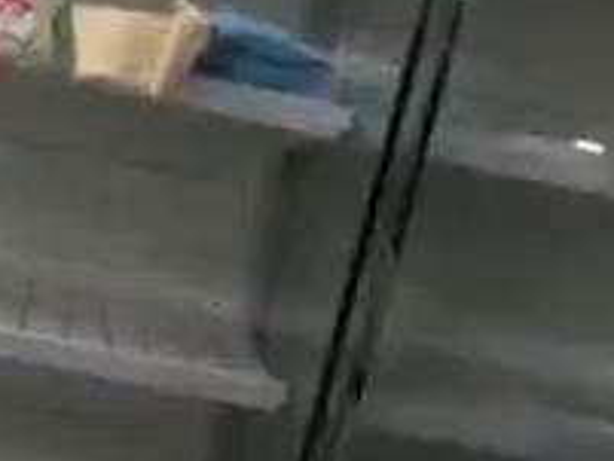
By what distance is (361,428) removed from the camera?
4.288ft

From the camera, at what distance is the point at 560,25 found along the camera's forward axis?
133.1 centimetres

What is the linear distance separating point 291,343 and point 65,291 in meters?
0.390

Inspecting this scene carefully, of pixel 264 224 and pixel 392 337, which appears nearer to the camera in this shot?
pixel 392 337

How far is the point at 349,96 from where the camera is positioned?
1.373 meters

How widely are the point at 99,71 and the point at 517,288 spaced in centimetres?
59.9

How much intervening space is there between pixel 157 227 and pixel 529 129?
602mm

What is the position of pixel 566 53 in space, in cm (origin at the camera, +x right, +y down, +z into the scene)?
(30.0, -20.6, 134.0)

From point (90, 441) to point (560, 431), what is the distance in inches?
28.63

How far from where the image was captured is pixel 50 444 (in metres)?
1.627

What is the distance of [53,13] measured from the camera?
1.229 m

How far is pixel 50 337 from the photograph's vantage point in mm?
1301

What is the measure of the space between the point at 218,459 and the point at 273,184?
460mm

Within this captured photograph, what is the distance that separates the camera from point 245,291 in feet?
5.522

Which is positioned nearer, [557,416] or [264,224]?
[557,416]

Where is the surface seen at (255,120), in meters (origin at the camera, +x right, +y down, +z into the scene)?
(-0.071, -0.136, 1.314)

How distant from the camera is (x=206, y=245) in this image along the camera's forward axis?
5.470ft

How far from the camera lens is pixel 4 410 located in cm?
160.7

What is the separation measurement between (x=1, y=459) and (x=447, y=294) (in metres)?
0.788

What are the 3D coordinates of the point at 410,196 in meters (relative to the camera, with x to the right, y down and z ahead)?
(0.115, -0.036, 1.261)
